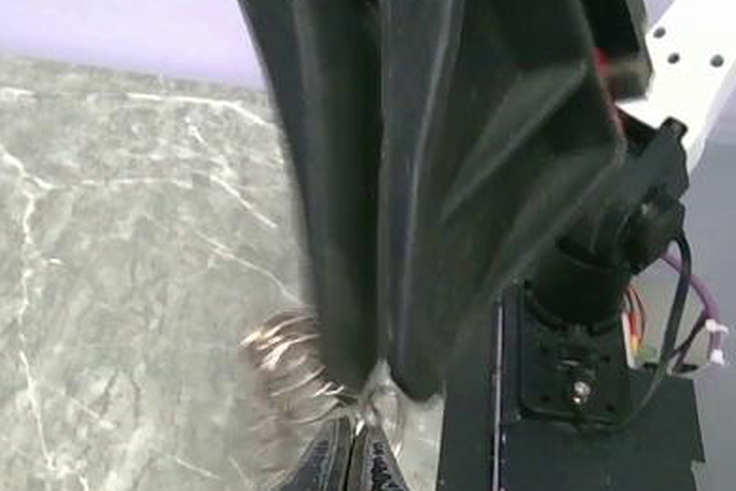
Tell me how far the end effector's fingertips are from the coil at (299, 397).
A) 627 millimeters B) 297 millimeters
B
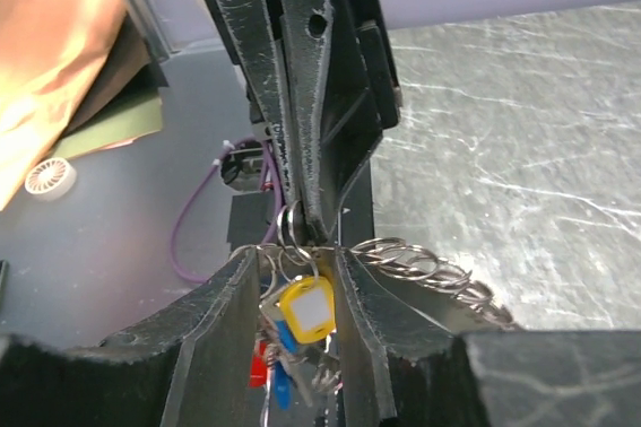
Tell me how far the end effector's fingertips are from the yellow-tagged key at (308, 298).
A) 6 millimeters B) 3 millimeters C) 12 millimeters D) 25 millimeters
D
